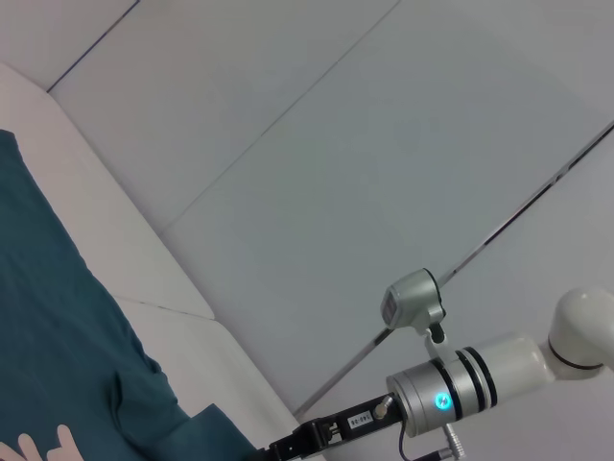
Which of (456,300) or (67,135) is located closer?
(456,300)

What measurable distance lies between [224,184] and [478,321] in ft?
1.519

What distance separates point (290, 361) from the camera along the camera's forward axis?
2.959ft

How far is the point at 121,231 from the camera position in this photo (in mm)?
862

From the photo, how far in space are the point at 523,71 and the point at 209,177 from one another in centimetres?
52.4

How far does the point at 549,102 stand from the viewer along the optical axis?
86.2cm

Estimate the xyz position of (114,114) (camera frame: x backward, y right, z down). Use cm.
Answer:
(-108.4, -34.2, -22.1)

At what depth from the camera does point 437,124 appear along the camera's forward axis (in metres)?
0.905

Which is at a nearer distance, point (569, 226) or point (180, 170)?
point (569, 226)

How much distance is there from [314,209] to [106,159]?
41.0cm

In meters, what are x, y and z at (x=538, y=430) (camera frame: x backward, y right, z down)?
(-0.788, 0.318, 0.262)

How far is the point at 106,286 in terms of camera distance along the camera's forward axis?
2.199 feet

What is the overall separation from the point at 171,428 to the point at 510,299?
0.520 meters

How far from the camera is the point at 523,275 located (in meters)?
0.832

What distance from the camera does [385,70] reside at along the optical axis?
94.5 centimetres

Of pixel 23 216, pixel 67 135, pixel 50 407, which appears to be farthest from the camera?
pixel 67 135

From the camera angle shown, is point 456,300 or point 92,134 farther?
point 92,134

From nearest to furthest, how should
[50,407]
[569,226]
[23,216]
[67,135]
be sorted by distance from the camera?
[50,407], [23,216], [569,226], [67,135]

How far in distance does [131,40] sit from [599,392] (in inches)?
37.81

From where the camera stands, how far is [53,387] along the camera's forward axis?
44.4 cm

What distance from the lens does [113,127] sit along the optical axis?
108.0 cm

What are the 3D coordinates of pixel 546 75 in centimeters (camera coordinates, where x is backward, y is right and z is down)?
(-87.0, 36.2, -23.5)

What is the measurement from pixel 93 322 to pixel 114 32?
72.3 cm
